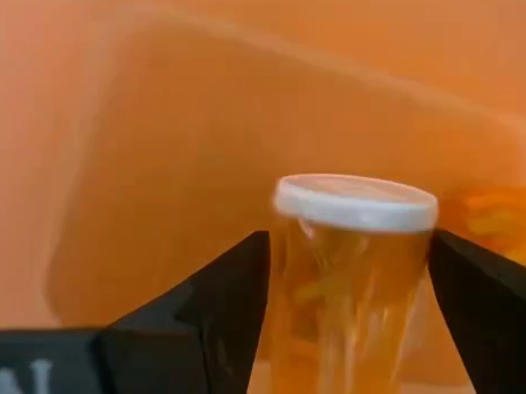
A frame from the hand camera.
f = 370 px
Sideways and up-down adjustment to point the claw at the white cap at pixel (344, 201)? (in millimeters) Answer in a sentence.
To aim the arm at the white cap at pixel (344, 201), jog it 3 millimeters left and 18 millimeters up.
